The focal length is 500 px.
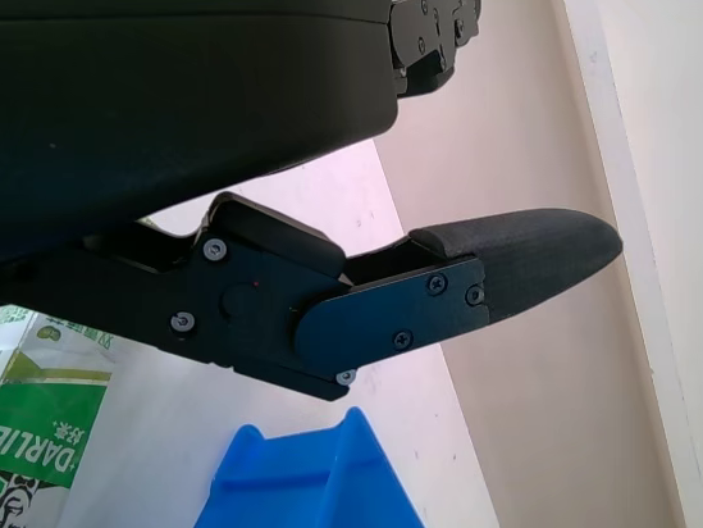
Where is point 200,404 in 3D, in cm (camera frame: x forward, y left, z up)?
(23.2, 6.9, -6.4)

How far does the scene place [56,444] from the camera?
14.4 cm

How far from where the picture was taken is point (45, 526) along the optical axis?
138mm

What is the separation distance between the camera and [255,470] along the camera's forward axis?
22.7 cm

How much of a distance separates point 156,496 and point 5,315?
0.318 ft

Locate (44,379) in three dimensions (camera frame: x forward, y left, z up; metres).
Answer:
(0.144, 0.087, -0.033)

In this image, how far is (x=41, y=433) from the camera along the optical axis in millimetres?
140

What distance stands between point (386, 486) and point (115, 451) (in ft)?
0.426

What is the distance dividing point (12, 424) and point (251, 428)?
0.430 ft

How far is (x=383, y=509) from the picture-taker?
262mm

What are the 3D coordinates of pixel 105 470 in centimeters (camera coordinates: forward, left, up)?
(18.5, 8.9, -7.5)

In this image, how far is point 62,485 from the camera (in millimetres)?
143

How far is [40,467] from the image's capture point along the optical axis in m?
0.138

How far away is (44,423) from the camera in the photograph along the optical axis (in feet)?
0.464

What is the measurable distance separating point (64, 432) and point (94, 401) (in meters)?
0.012

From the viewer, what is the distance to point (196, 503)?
0.221 metres
